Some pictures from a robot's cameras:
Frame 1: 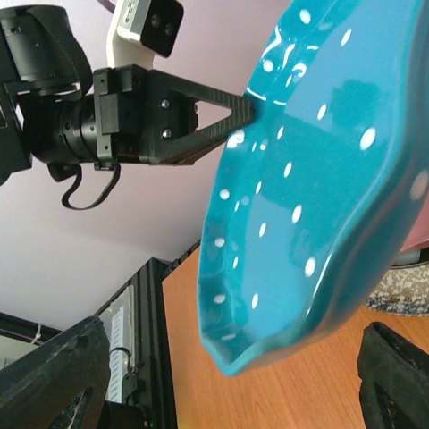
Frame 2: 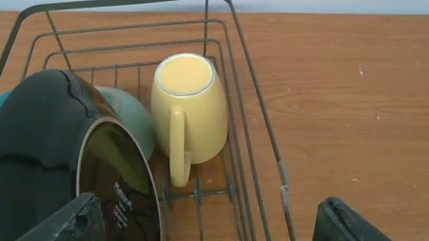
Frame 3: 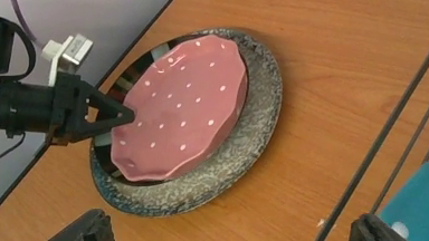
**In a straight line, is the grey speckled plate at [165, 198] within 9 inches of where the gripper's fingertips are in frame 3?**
No.

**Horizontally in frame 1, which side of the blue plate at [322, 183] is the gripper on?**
Left.

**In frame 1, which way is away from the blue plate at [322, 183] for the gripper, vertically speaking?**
Down.

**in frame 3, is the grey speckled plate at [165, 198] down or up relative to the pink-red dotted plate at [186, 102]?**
Down.

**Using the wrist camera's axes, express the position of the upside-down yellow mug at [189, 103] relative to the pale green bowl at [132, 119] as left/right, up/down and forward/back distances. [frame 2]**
Right 2.4 inches / up 0.8 inches / back 1.9 inches.

